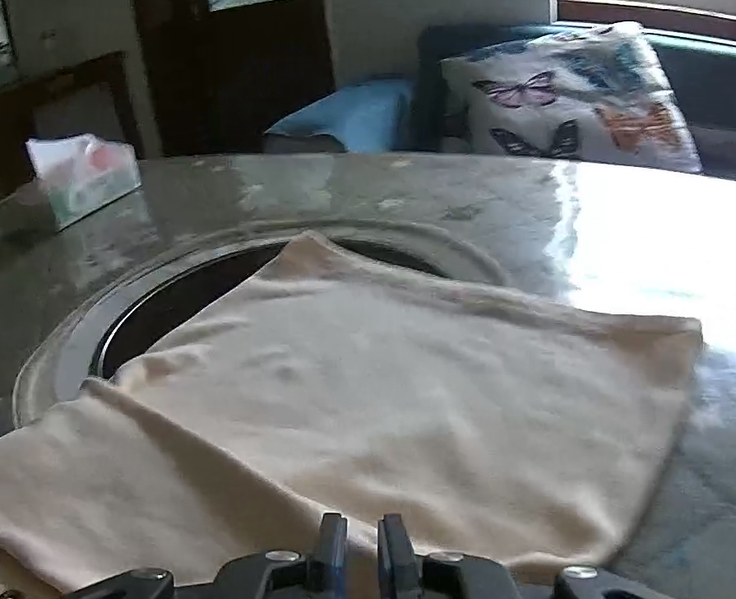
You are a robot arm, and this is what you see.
[request] which one is more distant the spot at x=435, y=143 or the spot at x=83, y=86
[reply] The spot at x=83, y=86.
[request] which one is more distant the spot at x=607, y=66 or the spot at x=305, y=370
[reply] The spot at x=607, y=66.
[request] which one is more distant the spot at x=358, y=283 or the spot at x=641, y=20
[reply] The spot at x=641, y=20.
[request] What's the distance from my viewpoint to the spot at x=246, y=72? Round it.
[reply] ~2.4 m.
[request] The spot at x=435, y=143 from the spot at x=358, y=283, distance? Round it.
[reply] ~1.4 m.
